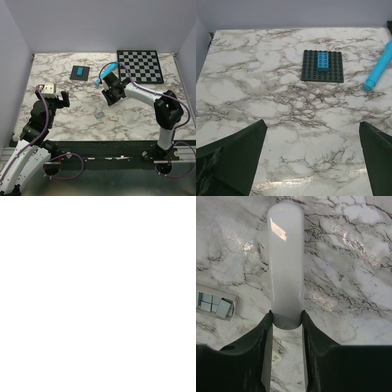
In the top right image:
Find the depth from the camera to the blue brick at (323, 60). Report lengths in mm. 506mm
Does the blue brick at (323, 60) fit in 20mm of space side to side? No
